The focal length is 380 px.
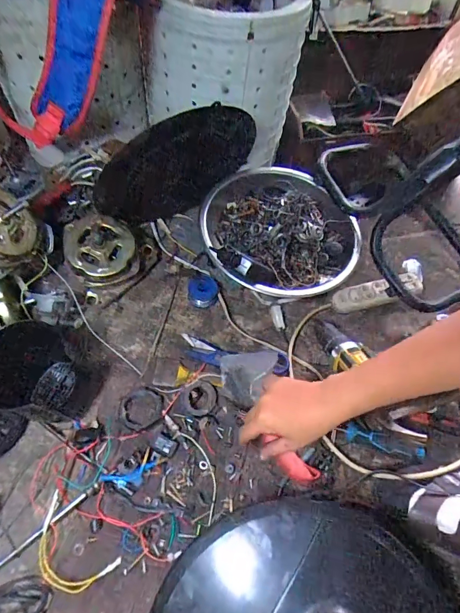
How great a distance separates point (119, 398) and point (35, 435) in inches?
5.07

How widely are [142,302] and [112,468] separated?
0.948 feet

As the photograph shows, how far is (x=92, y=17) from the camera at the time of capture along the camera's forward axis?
45.2 cm

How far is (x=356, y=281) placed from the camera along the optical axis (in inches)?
28.46

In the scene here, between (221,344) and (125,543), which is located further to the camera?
(221,344)

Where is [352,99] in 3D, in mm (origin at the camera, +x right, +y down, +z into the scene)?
(270, -457, 836)

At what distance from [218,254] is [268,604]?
0.453 m

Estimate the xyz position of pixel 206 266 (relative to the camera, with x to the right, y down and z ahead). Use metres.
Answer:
(-0.045, -0.077, 0.719)

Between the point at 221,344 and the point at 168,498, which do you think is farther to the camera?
the point at 221,344

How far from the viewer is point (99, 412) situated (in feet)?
1.881

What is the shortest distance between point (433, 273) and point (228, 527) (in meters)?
0.607

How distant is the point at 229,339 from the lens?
26.22 inches

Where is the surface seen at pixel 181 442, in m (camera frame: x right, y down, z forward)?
(-0.071, 0.197, 0.549)

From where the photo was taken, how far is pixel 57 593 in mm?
444

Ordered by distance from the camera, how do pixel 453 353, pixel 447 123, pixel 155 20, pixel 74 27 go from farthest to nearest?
pixel 447 123
pixel 155 20
pixel 74 27
pixel 453 353

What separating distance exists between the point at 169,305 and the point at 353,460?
397mm

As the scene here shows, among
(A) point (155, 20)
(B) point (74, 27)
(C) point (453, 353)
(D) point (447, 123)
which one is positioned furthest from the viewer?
(D) point (447, 123)

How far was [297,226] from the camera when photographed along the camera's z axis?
662 mm

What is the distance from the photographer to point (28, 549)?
0.479 m

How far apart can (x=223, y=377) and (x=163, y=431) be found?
0.394 ft

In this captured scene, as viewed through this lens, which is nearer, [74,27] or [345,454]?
[74,27]

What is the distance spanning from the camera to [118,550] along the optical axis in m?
0.478

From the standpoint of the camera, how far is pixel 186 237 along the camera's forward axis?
30.33 inches
